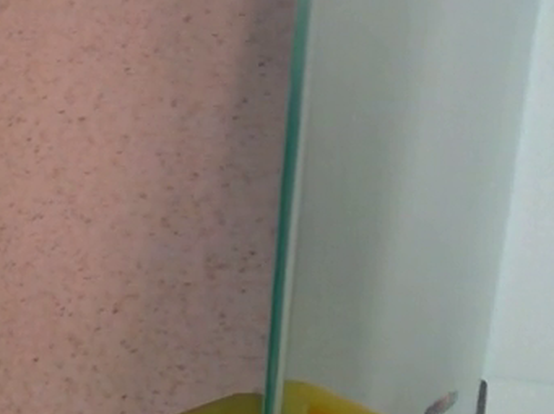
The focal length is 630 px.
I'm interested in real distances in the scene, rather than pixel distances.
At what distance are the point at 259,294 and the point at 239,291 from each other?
0.035ft

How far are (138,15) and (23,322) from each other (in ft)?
0.64

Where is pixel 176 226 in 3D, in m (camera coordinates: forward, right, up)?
(0.298, -0.048, -0.009)

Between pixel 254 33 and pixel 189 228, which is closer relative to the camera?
pixel 254 33

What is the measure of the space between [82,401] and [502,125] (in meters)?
0.27

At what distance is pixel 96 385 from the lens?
0.33 metres

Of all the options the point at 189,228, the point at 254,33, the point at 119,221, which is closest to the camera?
the point at 254,33

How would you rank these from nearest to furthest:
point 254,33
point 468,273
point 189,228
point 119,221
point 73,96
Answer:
point 468,273 < point 254,33 < point 189,228 < point 119,221 < point 73,96

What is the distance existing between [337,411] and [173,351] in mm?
229

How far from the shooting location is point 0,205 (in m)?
0.39

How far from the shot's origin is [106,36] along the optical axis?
33.2 cm

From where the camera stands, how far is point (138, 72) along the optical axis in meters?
0.32

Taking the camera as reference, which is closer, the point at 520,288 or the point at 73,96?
the point at 520,288

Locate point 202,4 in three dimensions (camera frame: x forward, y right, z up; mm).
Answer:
(290, -35, 94)

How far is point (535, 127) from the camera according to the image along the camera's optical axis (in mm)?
180

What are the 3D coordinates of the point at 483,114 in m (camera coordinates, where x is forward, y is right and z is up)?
(0.163, 0.053, 0.024)

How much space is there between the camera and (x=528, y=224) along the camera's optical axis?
18.4 centimetres

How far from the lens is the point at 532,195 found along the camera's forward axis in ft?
0.60

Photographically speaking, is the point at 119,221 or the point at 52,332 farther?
the point at 52,332

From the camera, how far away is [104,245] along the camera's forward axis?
330 mm

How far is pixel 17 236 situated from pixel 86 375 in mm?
102

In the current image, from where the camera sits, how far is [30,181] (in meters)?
0.37
